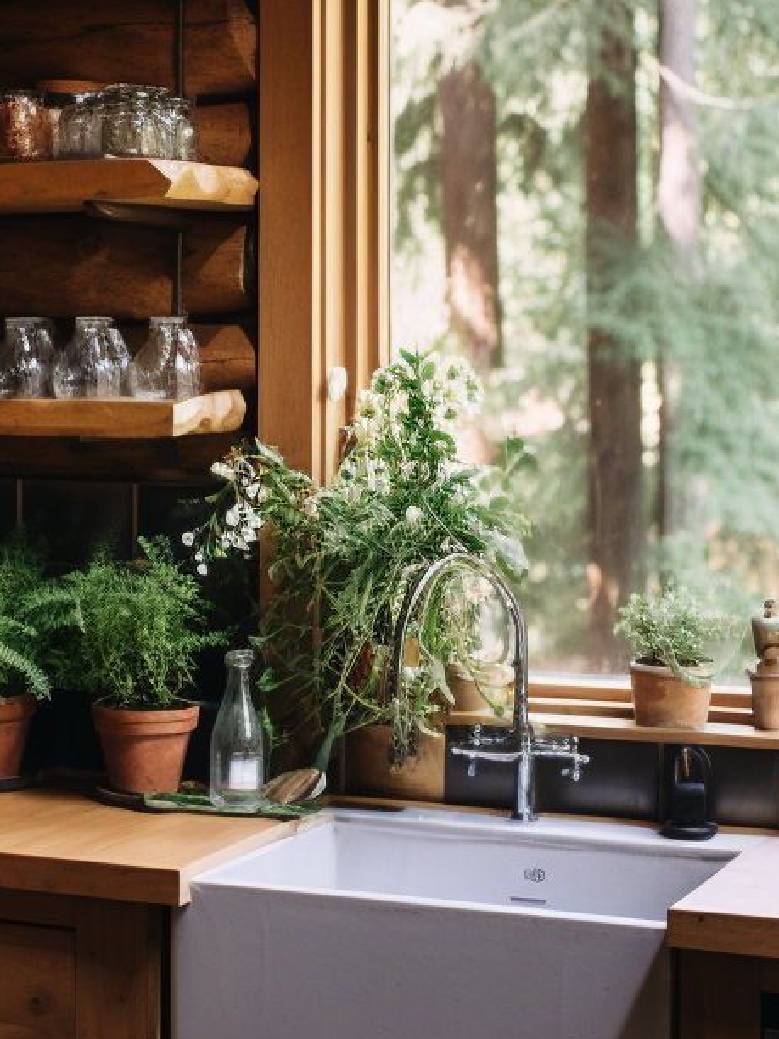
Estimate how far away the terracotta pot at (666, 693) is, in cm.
324.2
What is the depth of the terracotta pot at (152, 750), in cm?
330.7
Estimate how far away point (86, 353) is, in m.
3.342
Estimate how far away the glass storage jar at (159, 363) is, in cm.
333.6
